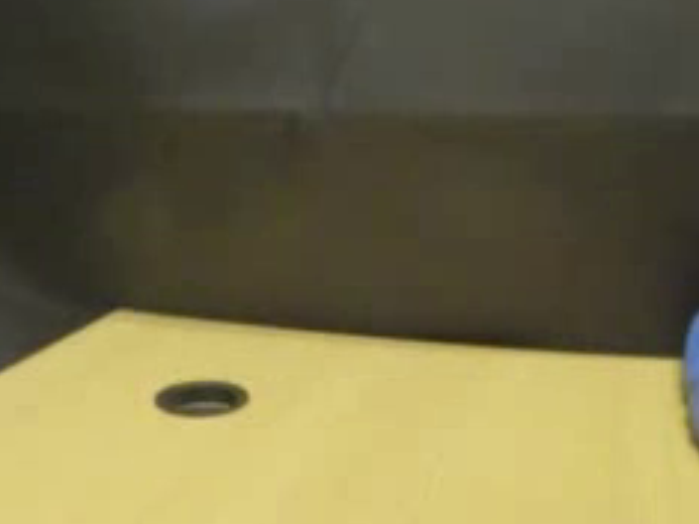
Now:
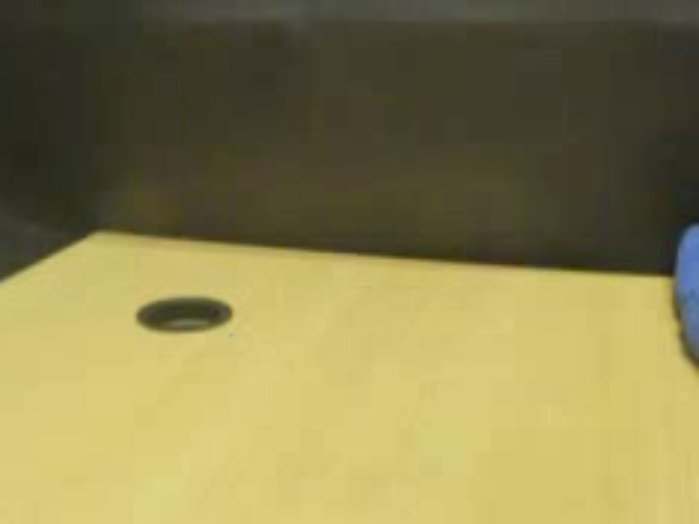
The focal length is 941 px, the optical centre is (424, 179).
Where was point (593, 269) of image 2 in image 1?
[605, 352]
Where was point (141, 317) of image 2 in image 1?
[159, 399]
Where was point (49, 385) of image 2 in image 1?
[69, 464]
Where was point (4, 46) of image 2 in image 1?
[25, 126]
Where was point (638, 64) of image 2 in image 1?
[647, 149]
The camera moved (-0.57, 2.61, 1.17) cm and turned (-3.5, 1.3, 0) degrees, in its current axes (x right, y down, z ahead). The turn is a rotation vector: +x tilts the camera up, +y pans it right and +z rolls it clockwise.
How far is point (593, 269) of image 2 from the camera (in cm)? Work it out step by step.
In image 1: (605, 352)
Lens distortion: too large to triangulate
Depth by eye ~ 65.4 cm
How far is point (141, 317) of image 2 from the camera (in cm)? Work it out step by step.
In image 1: (159, 399)
Lens distortion: too large to triangulate
Depth by eye ~ 54.5 cm
